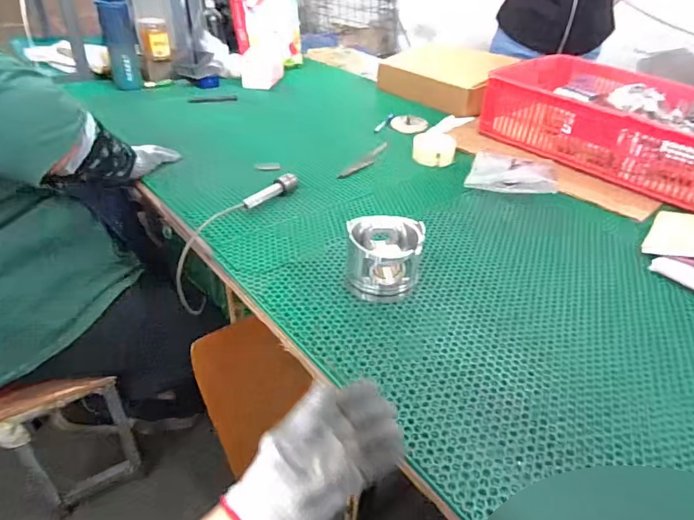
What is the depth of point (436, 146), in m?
1.09
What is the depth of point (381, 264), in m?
0.67
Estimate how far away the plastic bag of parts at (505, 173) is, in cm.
100.1
